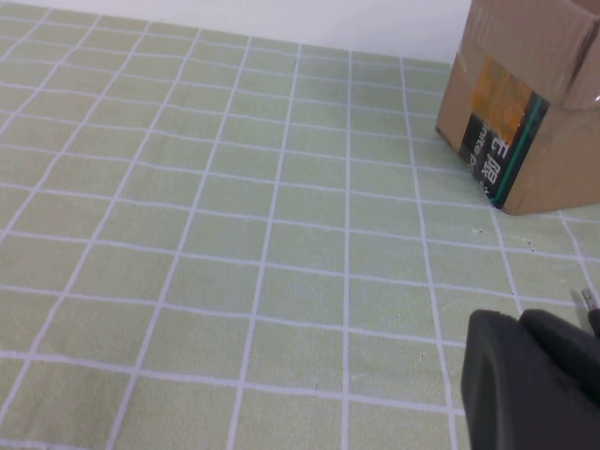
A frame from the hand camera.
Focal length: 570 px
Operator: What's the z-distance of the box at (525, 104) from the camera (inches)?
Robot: about 13.1 inches
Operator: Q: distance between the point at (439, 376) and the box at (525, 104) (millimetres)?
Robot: about 168 millimetres
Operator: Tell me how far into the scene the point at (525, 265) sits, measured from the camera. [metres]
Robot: about 0.342 metres
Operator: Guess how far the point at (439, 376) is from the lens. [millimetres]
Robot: about 276 millimetres
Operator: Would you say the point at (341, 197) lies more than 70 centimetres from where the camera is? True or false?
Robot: false
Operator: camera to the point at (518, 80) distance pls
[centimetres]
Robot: about 33.3 centimetres
